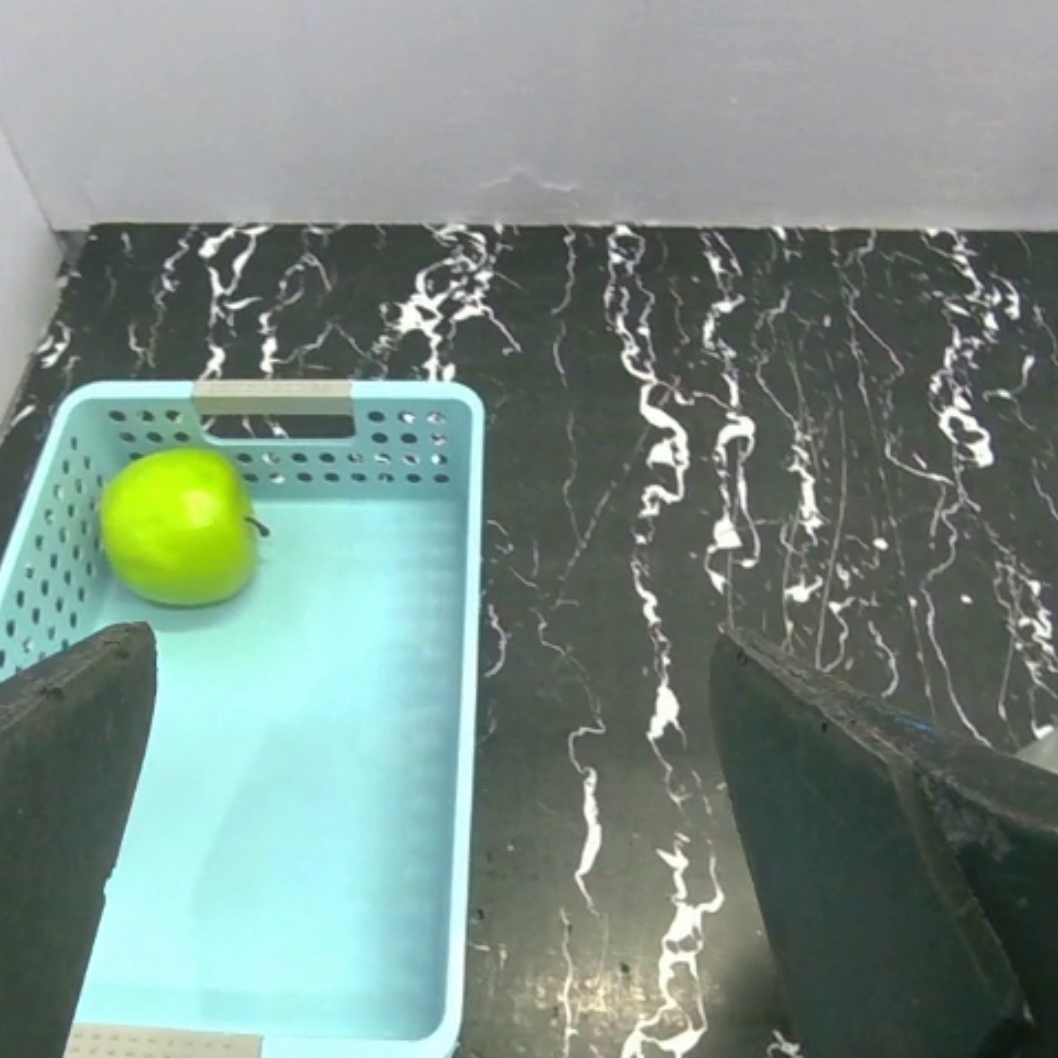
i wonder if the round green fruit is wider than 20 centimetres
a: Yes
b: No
b
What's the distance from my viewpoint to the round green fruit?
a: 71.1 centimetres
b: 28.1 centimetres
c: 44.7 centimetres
c
